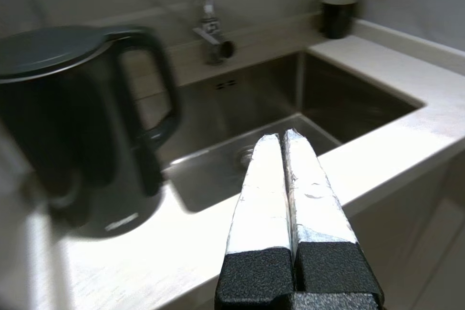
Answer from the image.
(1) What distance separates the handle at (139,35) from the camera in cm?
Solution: Roughly 33.0cm.
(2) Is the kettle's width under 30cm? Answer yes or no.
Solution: yes
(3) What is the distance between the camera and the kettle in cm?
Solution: About 25.7cm.
